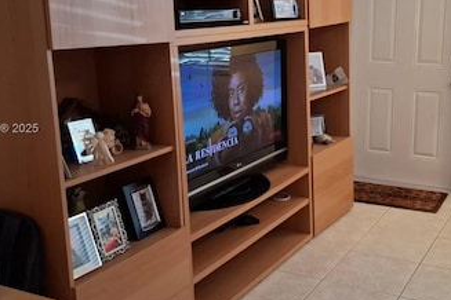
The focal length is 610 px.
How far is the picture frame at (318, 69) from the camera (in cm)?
366.6
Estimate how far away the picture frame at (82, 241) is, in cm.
202.1
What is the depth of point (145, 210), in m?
2.35
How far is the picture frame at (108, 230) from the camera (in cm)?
216.2
